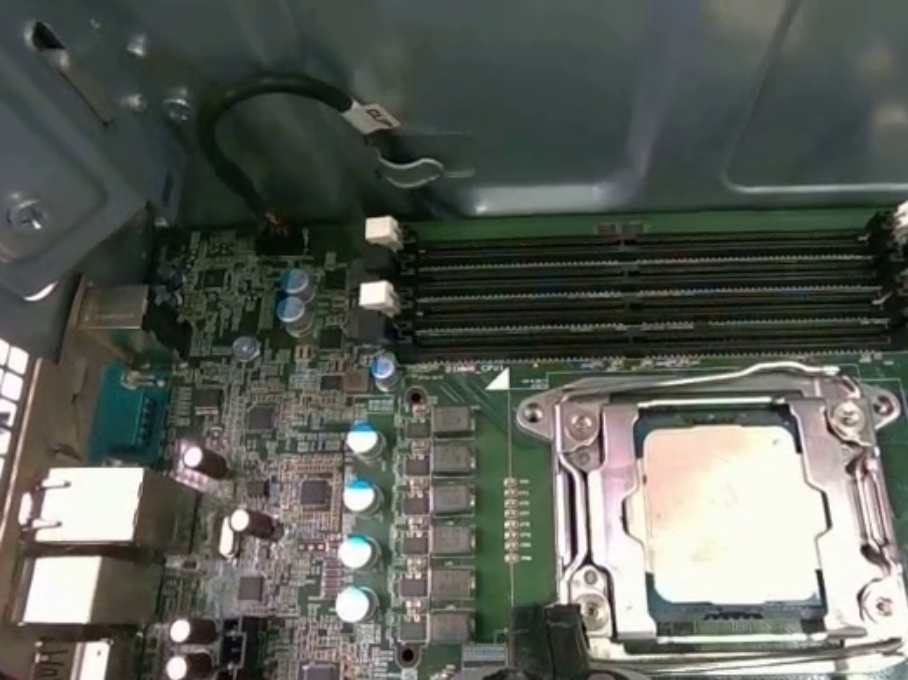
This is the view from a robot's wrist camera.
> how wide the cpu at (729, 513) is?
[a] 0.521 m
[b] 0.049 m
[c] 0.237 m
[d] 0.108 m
[b]
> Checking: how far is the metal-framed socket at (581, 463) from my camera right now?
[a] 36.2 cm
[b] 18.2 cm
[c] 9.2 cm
[b]
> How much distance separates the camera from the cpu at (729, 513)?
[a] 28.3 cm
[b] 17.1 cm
[b]
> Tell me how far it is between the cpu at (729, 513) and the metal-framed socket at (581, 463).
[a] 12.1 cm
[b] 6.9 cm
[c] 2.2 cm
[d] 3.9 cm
[d]
